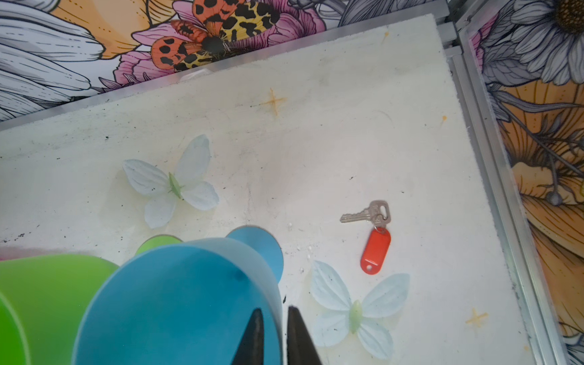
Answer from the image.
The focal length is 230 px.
[request] How far from the camera would you say the spot at (210, 88) is?
[reply] 0.263 m.
[request] camera to the spot at (99, 58) longer than camera to the spot at (476, 82)? True or false?
[reply] false
[request] Compute the depth of the spot at (349, 134) in camera coordinates.
[reply] Estimated at 0.259 m.
[request] how far away is the spot at (516, 282) from the camera in this shot
[reply] Around 0.261 m.
[request] Can you tell how far the spot at (314, 150) is from the camera?
[reply] Maybe 0.257 m.
[request] For the log: distance between the spot at (349, 134) and the spot at (538, 319)?
[reply] My estimate is 0.276 m.
[request] Tell me the distance from the camera to the spot at (538, 319).
[reply] It's about 0.260 m away.
[request] How distant is the spot at (476, 82) from the spot at (314, 150)?
[reply] About 0.212 m, straight-line.
